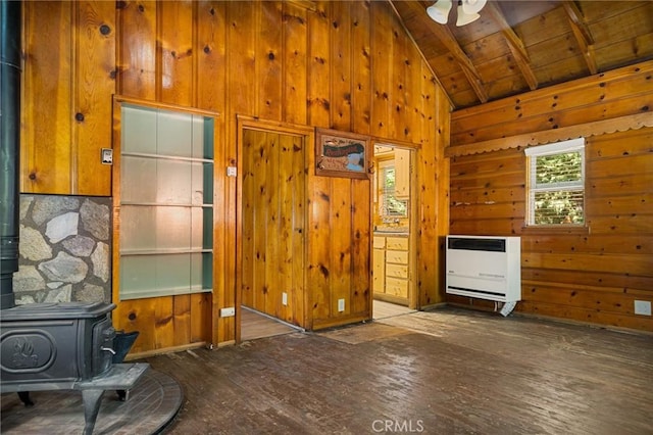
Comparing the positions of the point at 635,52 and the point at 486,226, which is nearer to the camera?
the point at 635,52

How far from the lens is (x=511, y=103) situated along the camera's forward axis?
4902 mm

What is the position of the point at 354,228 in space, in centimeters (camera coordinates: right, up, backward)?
(32, -12, -451)

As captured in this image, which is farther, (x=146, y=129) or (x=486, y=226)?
(x=486, y=226)

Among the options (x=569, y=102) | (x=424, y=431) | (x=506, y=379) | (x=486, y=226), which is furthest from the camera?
(x=486, y=226)

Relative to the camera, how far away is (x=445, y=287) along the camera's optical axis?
17.9 feet

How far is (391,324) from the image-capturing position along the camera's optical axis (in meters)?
4.44

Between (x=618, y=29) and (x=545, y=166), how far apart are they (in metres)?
1.49

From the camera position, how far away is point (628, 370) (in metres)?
2.99

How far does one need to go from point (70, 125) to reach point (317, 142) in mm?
2178

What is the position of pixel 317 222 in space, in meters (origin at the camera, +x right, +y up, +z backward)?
(-0.09, -0.05, -4.21)

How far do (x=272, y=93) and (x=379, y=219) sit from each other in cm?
375

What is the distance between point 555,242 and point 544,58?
2.05 m

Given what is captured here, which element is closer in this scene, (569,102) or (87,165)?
(87,165)

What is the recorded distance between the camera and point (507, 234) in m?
4.93

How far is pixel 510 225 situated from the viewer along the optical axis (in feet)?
16.1

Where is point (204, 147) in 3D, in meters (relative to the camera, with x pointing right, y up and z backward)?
(-1.09, 0.62, -3.58)

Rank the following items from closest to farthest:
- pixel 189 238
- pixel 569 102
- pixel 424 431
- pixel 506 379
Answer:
pixel 424 431
pixel 506 379
pixel 189 238
pixel 569 102

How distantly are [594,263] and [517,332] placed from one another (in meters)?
1.09

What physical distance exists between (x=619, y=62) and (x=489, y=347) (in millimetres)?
3127

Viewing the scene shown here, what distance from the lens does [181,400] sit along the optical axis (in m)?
2.40

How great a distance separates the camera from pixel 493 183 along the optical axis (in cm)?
508

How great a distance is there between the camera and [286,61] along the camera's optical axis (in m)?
3.97
